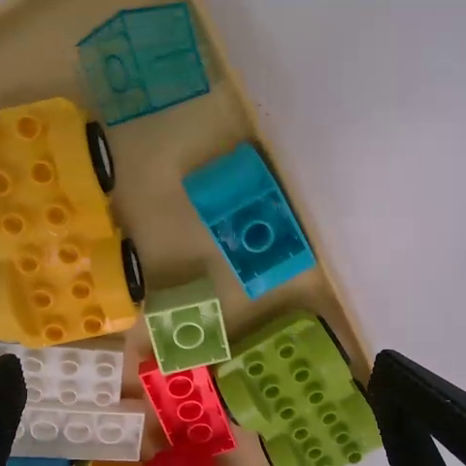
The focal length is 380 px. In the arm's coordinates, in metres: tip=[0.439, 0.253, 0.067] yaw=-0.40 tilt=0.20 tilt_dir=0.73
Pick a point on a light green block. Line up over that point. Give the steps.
Light green block: pixel (188, 333)
Spot straight below the gripper: (181, 262)
Error right in the image: about 0.002 m
Error up in the image: about -0.028 m
Image right, in the arm's axes = (cos(yaw), sin(yaw)) = (cos(-0.40), sin(-0.40)) = (0.921, -0.389)
Image up, in the arm's axes = (-sin(yaw), cos(yaw)) = (0.389, 0.921)
Move = error right * image right + error up * image up = 0.002 * (0.921, -0.389) + (-0.028) * (0.389, 0.921) = (-0.009, -0.027) m
New position = tip + move = (0.439, 0.253) + (-0.009, -0.027) = (0.430, 0.226) m
Distance to move = sqrt((-0.009)^2 + (-0.027)^2) = 0.028 m
Lined up already (within 0.02 m)? 0.028 >= 0.02, so no
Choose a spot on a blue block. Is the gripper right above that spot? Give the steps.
Blue block: pixel (251, 221)
Spot straight below the gripper: (181, 262)
Error right in the image: about 0.028 m
Error up in the image: about 0.023 m
Image right, in the arm's axes = (cos(yaw), sin(yaw)) = (cos(-0.40), sin(-0.40)) = (0.921, -0.389)
Image up, in the arm's axes = (-sin(yaw), cos(yaw)) = (0.389, 0.921)
Move = error right * image right + error up * image up = 0.028 * (0.921, -0.389) + 0.023 * (0.389, 0.921) = (0.035, 0.010) m
New position = tip + move = (0.439, 0.253) + (0.035, 0.010) = (0.474, 0.263) m
Distance to move = sqrt(0.035^2 + 0.010^2) = 0.036 m
Lined up (within 0.02 m)? 0.036 >= 0.02, so no
